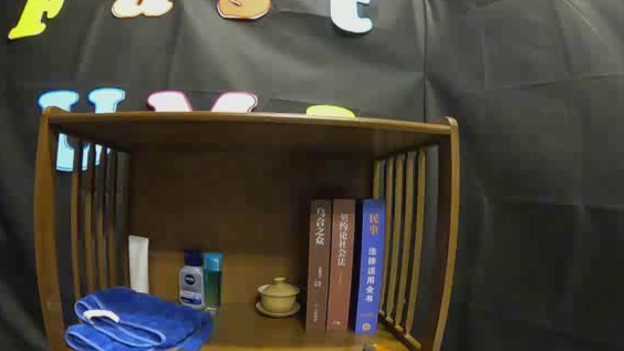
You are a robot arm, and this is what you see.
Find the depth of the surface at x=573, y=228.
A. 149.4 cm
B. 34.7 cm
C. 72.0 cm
C. 72.0 cm
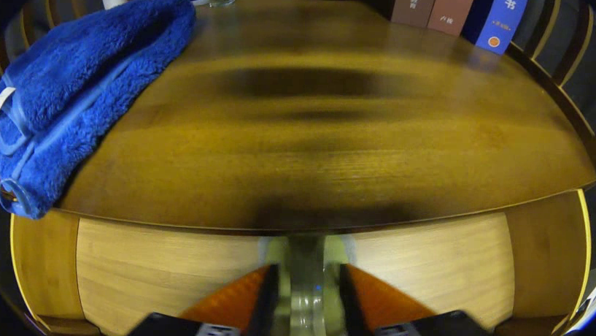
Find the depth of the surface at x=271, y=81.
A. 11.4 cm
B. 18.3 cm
A. 11.4 cm
